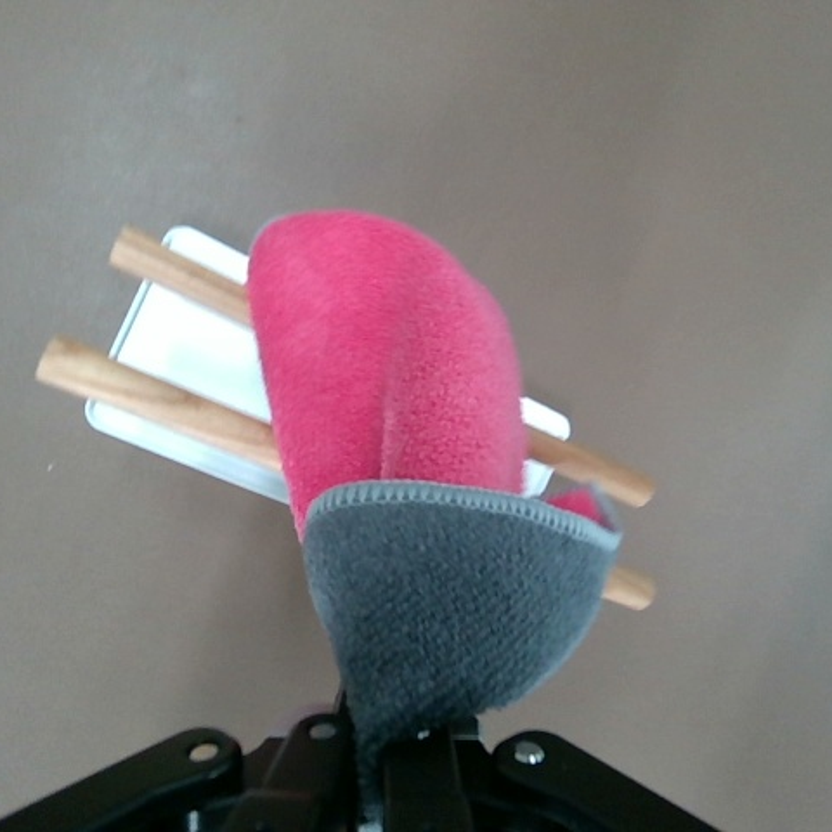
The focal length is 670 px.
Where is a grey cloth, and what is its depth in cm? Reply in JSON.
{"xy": [455, 593], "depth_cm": 12.3}
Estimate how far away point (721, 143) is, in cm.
40.6
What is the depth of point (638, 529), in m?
0.420
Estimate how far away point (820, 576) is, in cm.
46.9
